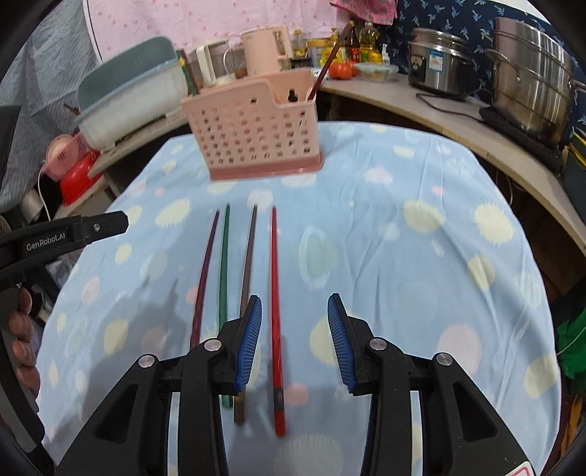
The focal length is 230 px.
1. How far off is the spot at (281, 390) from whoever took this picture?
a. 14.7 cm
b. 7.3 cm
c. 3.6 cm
a
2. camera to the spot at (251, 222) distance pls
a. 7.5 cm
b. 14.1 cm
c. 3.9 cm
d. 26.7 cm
d
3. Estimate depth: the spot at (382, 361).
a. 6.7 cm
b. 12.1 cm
a
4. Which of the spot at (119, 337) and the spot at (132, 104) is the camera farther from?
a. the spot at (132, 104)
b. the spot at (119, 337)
a
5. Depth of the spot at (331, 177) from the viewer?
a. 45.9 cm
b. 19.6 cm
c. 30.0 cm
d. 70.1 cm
c
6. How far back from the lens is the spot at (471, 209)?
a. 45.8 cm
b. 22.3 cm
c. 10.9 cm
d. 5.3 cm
b
